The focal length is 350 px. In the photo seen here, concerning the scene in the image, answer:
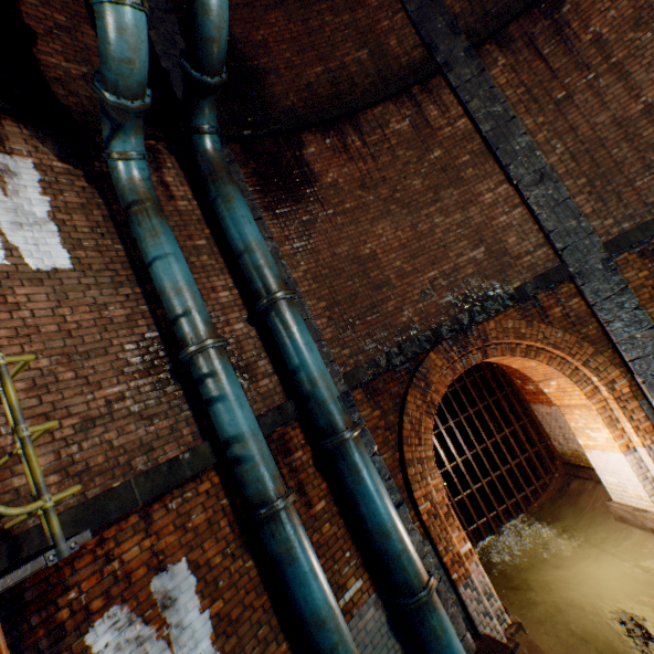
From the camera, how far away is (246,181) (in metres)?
6.35

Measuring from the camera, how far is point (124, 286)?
453 cm

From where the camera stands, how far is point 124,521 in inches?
137

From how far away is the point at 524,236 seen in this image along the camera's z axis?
22.3ft

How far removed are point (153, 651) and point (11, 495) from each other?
72.2 inches

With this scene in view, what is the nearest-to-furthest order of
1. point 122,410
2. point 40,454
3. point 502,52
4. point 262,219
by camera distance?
point 40,454
point 122,410
point 262,219
point 502,52

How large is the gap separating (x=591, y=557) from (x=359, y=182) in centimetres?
845

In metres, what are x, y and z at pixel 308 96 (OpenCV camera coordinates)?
(-0.37, -4.81, 7.27)

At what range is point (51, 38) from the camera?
17.2ft

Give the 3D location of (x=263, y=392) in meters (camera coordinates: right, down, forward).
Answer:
(-0.90, 0.93, 5.09)

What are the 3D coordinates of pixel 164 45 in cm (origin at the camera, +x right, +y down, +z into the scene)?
(-286, -495, 616)

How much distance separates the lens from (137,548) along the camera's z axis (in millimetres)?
3474

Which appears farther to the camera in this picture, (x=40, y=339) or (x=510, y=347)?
(x=510, y=347)

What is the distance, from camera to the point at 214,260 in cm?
551

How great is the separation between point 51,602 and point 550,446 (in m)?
10.0

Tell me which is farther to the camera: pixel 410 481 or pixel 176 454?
pixel 410 481

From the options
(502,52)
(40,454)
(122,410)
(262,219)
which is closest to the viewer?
(40,454)

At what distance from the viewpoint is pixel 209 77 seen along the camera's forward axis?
479cm

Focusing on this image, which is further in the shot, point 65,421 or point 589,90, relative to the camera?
point 589,90

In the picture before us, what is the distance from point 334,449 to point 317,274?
2974mm

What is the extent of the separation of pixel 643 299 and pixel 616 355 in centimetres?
110

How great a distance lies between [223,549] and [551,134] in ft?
28.7

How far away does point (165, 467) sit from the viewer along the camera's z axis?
12.6 feet
